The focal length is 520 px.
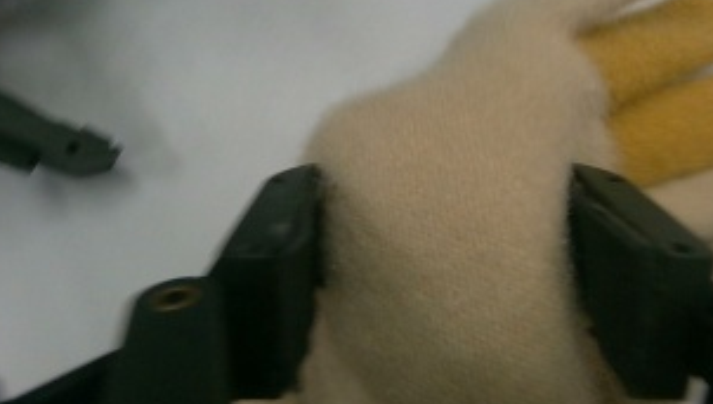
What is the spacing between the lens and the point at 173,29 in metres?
0.188

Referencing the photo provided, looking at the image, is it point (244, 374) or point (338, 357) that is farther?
point (338, 357)

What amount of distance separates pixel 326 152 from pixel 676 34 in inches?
3.69

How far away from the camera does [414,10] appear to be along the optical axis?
0.170 m

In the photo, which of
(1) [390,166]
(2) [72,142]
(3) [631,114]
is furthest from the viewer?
(2) [72,142]

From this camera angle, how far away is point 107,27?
7.67 inches

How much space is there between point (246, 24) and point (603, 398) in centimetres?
15.8

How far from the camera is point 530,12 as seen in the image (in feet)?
0.400

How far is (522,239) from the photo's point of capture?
0.087m

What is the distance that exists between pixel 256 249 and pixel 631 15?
0.121m

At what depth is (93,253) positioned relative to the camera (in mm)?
160

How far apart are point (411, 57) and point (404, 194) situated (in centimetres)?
8.4

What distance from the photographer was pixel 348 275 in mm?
95

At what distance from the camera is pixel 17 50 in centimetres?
19.8

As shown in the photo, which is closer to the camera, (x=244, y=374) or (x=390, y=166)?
(x=244, y=374)

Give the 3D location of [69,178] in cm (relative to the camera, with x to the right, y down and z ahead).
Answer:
(-9.2, -0.8, 17.2)

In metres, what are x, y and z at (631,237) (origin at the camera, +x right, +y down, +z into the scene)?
(0.040, 0.005, 0.071)

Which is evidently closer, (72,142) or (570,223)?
(570,223)

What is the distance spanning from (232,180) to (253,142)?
14 mm

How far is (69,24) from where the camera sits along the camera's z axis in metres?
0.199

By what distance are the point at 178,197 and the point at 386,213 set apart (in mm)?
92

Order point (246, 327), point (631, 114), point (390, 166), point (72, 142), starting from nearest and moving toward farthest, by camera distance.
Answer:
point (246, 327)
point (390, 166)
point (631, 114)
point (72, 142)

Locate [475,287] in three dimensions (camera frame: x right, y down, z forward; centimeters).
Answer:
(2.0, 1.4, 8.6)
